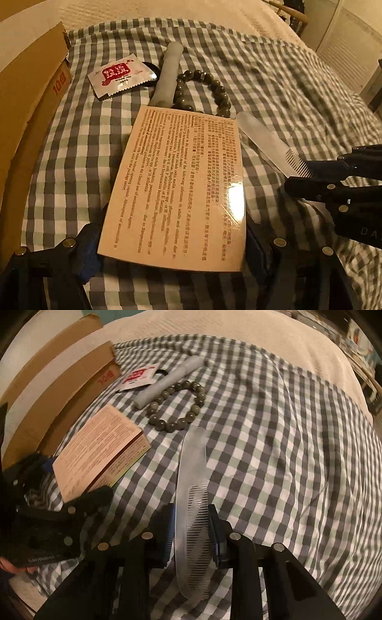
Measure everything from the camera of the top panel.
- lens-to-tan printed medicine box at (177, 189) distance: 91 millimetres
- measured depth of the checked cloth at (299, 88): 251 millimetres
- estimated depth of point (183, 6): 267 millimetres
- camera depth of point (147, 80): 168 millimetres
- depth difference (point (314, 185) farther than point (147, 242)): 34 millimetres
